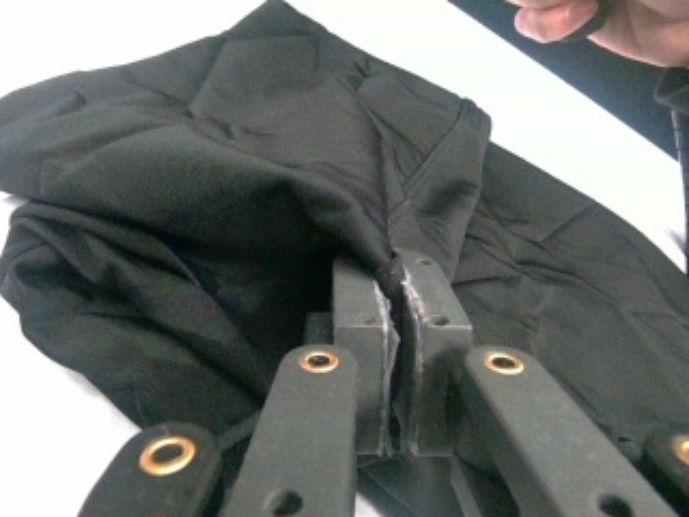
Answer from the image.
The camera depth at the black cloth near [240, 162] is 107 mm.
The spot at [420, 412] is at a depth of 84 mm.
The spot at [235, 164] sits 106 mm from the camera.
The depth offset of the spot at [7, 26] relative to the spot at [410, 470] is 63 mm.
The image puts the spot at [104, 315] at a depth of 100 mm.
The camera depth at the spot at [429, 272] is 108 mm.
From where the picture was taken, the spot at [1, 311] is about 90 mm away.
